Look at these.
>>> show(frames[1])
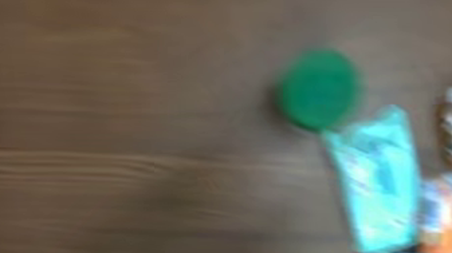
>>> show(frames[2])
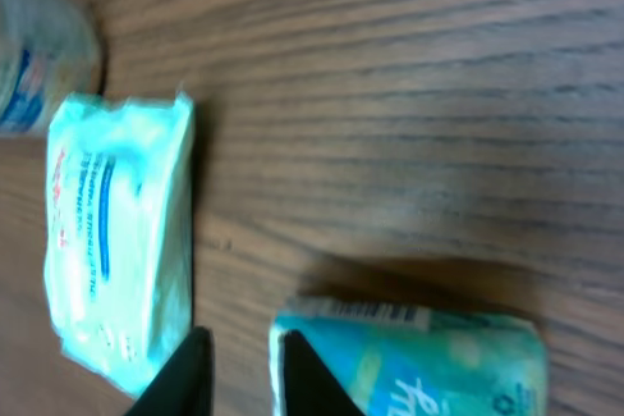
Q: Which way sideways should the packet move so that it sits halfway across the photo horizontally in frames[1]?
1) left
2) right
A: 1
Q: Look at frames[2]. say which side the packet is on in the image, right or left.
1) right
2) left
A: 2
